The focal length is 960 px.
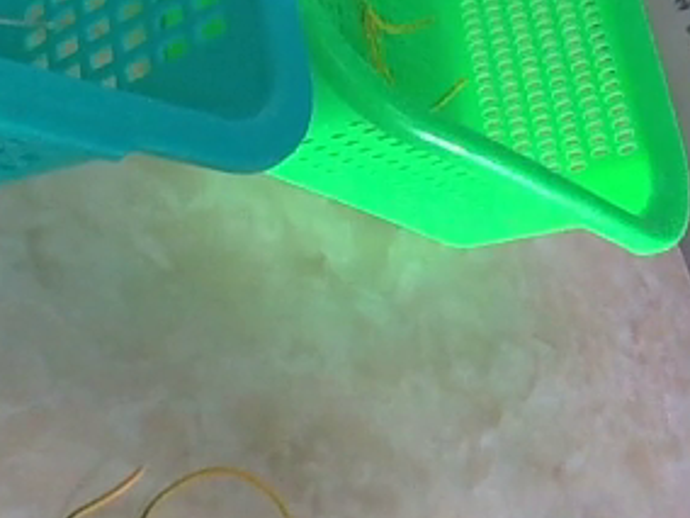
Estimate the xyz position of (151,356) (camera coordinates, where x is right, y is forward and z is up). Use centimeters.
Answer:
(-6.5, 31.6, -3.3)

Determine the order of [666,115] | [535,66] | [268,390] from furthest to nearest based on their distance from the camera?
[535,66]
[666,115]
[268,390]

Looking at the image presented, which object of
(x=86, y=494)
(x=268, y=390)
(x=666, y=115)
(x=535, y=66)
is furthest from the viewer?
(x=535, y=66)

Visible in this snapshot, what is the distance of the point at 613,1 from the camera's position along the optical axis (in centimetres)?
49.7

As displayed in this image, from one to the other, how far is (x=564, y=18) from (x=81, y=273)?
311mm

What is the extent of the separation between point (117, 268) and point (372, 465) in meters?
0.131

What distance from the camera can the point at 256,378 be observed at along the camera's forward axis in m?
0.349

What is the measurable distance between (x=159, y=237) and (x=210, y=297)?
2.9cm

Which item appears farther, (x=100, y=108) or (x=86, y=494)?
(x=86, y=494)

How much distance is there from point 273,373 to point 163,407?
5.5cm

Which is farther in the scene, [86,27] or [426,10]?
[426,10]

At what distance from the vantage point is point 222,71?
25.3 centimetres

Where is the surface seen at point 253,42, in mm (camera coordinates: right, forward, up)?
(-24, 250, 57)

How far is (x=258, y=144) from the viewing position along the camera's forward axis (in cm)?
22.9

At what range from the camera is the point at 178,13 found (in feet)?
0.877

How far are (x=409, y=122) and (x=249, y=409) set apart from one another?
4.60 inches

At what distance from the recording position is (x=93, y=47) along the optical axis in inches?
11.11

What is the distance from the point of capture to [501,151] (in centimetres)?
33.4

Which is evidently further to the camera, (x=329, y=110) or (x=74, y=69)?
(x=329, y=110)

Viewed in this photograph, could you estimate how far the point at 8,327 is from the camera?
0.279 m

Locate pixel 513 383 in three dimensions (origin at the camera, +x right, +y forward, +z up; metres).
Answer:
(0.079, 0.476, -0.059)

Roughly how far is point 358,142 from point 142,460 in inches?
5.27

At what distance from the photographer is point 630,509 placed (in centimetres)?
51.2
